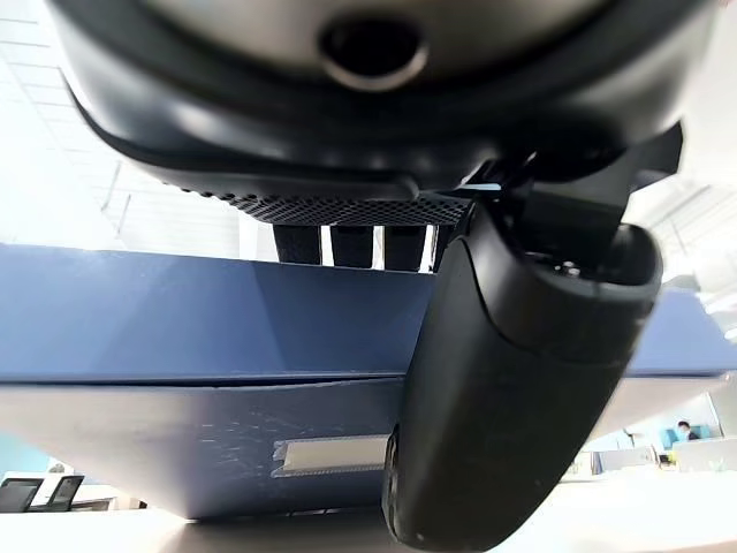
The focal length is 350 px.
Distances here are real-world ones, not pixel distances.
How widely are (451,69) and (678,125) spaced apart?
0.157 ft

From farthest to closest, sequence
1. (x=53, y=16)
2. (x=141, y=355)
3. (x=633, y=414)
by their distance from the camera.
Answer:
(x=633, y=414), (x=141, y=355), (x=53, y=16)

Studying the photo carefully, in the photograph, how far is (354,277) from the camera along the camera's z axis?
0.366 feet

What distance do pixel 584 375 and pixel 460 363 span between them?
22mm

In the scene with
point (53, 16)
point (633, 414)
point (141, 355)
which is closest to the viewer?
point (53, 16)

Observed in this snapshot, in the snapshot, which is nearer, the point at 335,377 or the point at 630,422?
the point at 335,377

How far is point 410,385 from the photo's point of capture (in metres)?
0.088

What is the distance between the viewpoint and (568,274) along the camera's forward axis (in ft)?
0.192

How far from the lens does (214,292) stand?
104 millimetres

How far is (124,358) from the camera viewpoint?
0.291 ft

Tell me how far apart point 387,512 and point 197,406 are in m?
0.062

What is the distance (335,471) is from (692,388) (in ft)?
0.512

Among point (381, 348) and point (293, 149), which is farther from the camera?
point (381, 348)

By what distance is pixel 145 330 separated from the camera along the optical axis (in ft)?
0.310

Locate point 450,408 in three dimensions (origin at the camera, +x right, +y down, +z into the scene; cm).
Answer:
(1.4, 2.5, 7.3)

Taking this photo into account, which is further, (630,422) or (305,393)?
(630,422)

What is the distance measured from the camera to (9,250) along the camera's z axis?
0.318ft

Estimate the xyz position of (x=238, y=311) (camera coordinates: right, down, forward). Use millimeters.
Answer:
(-43, 6, 102)

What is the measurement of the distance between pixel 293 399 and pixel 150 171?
66mm

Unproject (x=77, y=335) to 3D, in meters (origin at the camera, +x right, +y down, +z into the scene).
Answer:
(-0.079, 0.012, 0.090)

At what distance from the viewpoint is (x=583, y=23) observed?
1.71 inches

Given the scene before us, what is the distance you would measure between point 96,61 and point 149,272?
0.070 metres

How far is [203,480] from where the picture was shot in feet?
0.555
